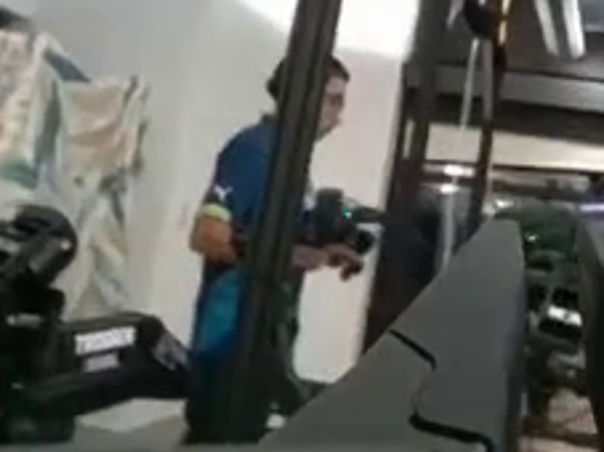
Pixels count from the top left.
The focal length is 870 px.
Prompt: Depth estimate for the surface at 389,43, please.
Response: It's roughly 440.2 centimetres from the lens.

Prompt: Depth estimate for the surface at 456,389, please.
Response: It's roughly 6.6 centimetres from the lens.

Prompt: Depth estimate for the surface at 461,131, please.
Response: It's roughly 429.3 centimetres from the lens.

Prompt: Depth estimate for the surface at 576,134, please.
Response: It's roughly 459.6 centimetres from the lens.

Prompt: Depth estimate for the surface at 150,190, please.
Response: It's roughly 390.7 centimetres from the lens.

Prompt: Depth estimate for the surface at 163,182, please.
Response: It's roughly 395.5 centimetres from the lens.

